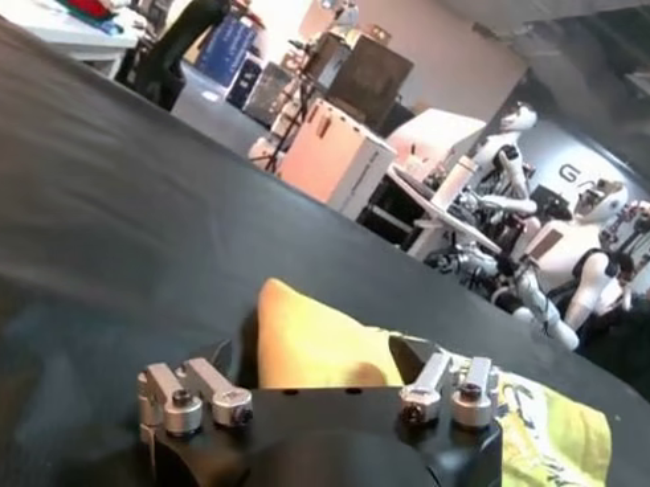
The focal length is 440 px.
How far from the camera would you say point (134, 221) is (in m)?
0.289

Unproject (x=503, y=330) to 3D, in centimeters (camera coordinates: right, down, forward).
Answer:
(24.8, 12.1, 62.3)

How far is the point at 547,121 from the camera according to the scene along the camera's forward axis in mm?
6818

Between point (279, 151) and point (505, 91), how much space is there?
4.735 m

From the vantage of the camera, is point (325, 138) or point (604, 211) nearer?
point (325, 138)

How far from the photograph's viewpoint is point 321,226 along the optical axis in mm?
529

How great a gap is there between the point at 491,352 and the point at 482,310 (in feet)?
0.493

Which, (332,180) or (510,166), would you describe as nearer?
(332,180)

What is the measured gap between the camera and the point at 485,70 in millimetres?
6940

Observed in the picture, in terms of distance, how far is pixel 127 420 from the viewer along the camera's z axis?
16.3cm

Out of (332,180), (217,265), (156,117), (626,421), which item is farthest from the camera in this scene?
(332,180)

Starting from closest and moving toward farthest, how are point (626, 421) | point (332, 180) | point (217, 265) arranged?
point (217, 265), point (626, 421), point (332, 180)

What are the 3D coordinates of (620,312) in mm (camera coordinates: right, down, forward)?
(1825, 431, 2802)

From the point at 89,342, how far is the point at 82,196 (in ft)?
0.435

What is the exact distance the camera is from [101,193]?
0.293m

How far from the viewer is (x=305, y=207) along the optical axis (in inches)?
22.17

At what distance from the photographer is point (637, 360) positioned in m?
2.720

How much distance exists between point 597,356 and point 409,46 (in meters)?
5.688

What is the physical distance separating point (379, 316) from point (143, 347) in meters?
0.241

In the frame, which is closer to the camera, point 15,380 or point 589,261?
point 15,380

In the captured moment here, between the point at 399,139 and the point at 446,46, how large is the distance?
4819 millimetres

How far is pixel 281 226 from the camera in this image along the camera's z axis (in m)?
0.447

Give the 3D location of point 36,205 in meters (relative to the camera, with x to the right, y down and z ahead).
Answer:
(-0.167, -0.022, 0.239)
